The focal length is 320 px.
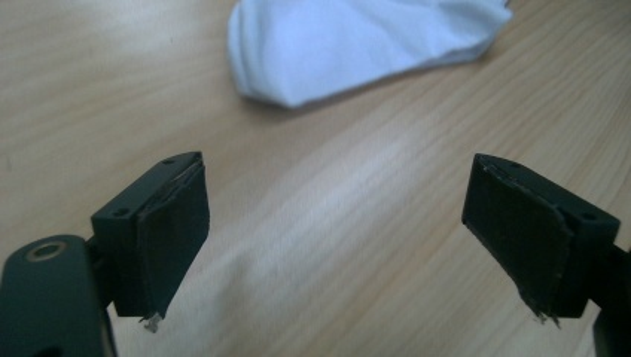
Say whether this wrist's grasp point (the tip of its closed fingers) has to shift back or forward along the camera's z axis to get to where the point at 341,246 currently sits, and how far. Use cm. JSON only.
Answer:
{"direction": "forward", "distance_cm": 3.7}

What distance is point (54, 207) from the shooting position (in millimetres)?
142

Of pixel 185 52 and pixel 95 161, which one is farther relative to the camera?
pixel 185 52

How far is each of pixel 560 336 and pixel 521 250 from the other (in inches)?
3.86

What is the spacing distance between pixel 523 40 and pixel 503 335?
205mm

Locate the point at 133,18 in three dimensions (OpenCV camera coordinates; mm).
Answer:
(-115, -101, 202)

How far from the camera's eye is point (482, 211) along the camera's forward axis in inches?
3.64

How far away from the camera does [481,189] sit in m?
0.093

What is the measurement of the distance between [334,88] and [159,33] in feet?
0.374

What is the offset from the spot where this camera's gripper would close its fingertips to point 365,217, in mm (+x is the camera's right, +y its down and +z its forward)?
(14, 17, 45)

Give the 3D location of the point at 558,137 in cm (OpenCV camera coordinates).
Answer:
(14.6, -2.5, 19.2)

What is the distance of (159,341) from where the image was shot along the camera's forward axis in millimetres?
124

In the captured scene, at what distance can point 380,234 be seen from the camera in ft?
0.503

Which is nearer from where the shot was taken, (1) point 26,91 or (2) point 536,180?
(2) point 536,180

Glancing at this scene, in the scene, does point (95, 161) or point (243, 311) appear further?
point (95, 161)

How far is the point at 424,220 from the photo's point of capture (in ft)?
0.521

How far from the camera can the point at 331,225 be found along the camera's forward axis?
15.2cm

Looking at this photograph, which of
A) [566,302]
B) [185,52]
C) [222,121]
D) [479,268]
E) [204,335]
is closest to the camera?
[566,302]

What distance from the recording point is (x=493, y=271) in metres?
0.151

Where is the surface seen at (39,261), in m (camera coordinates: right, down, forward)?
(-0.054, 0.016, 0.063)

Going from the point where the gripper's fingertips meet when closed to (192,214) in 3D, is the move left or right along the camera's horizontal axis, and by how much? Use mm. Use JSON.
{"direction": "left", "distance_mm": 45}

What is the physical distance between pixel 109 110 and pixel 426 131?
17.2 cm

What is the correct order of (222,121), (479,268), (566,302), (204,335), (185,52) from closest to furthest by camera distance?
(566,302), (204,335), (479,268), (222,121), (185,52)

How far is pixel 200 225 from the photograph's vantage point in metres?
0.096

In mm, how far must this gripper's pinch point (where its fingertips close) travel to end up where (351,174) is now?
55

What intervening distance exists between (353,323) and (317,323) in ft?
0.049

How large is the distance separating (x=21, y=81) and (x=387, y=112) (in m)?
0.200
